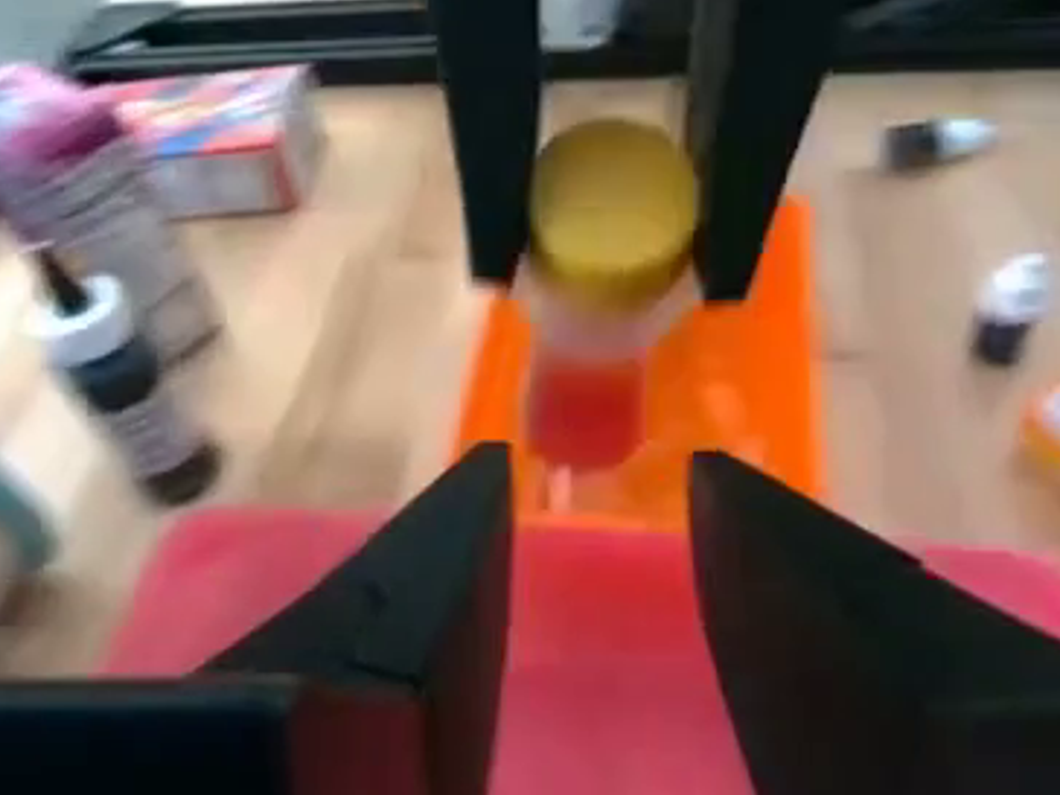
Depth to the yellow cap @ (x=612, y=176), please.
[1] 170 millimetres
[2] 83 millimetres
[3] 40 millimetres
[2] 83 millimetres

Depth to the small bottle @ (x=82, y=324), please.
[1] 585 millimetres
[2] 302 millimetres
[2] 302 millimetres

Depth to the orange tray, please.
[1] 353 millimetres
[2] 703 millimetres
[1] 353 millimetres

